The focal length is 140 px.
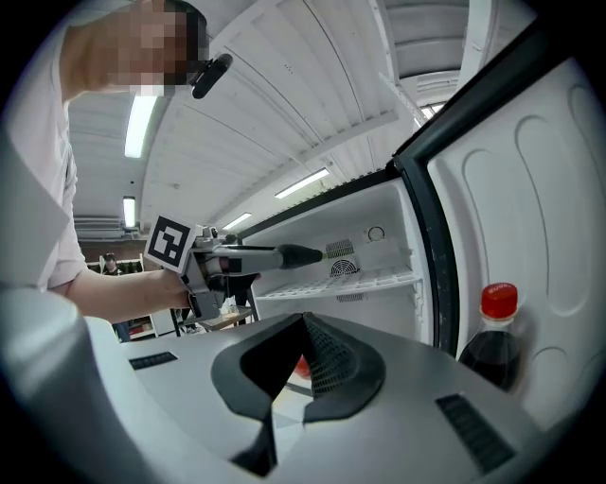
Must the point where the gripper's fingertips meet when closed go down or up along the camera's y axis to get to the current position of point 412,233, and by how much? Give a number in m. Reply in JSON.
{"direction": "up", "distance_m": 0.065}

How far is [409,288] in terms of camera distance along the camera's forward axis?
12.62 inches

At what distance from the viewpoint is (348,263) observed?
1.363 ft

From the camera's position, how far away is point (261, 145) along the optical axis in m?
1.849

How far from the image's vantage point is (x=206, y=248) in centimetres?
17.2

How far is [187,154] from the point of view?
4.936 feet

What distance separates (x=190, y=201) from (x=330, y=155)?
3112 millimetres

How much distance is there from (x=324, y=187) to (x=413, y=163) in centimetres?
377.6

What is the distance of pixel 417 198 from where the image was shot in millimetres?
134

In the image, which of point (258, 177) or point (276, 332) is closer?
point (276, 332)

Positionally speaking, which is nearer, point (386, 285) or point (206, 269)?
point (206, 269)

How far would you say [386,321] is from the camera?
355 mm

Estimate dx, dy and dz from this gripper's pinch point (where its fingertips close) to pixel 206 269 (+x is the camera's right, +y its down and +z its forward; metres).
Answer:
(-0.126, -0.015, 0.066)

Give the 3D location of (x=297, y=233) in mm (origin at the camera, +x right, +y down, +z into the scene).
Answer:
(-17, -25, 399)

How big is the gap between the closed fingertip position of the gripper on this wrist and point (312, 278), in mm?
384

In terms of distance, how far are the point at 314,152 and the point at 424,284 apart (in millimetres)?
2507

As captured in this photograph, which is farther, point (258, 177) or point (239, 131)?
point (258, 177)

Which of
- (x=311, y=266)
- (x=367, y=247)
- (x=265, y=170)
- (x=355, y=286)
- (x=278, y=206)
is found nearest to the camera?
(x=355, y=286)

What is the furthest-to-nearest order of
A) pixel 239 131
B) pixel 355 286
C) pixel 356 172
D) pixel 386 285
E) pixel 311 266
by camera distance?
1. pixel 356 172
2. pixel 239 131
3. pixel 311 266
4. pixel 355 286
5. pixel 386 285

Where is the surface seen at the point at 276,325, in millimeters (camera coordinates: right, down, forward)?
(-18, 56, 87)

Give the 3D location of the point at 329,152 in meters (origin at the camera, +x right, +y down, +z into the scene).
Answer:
(0.411, -1.465, 2.097)

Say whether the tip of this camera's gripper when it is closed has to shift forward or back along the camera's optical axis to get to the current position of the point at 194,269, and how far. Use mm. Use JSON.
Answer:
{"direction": "forward", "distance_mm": 45}

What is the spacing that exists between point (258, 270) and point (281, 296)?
137 millimetres

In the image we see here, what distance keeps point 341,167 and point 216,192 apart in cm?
276.5

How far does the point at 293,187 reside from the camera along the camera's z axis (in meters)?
2.626

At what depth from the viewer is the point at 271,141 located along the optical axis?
182.8cm

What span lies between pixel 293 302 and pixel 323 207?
1.068 ft
